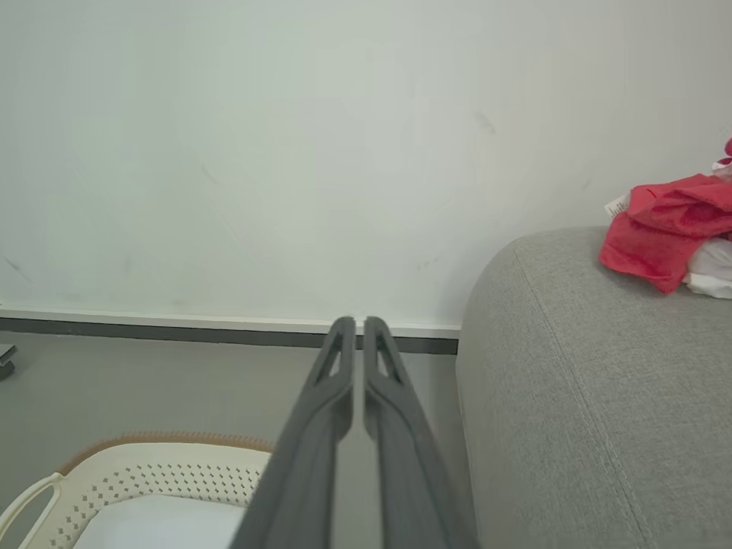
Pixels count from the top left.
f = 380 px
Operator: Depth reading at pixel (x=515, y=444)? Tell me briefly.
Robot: From where the picture was taken, pixel (x=515, y=444) is about 286 mm away.
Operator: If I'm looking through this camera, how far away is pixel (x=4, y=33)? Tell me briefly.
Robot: Seen from the camera, pixel (x=4, y=33) lies at a depth of 513 mm.
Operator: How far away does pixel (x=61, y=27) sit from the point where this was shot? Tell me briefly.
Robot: Along the camera's viewing axis, pixel (x=61, y=27) is 507 mm out.
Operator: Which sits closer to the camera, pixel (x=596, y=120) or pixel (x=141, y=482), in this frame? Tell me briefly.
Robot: Comparing pixel (x=596, y=120) with pixel (x=141, y=482), the nearer to the camera is pixel (x=141, y=482).
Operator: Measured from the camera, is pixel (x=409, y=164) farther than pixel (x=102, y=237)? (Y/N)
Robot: N
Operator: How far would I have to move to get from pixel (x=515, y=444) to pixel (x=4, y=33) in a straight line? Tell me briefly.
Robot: Between pixel (x=515, y=444) and pixel (x=4, y=33), the distance is 833 mm.
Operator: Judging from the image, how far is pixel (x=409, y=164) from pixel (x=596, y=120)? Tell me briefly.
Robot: In the real scene, pixel (x=409, y=164) and pixel (x=596, y=120) are separated by 260 mm, point to point.
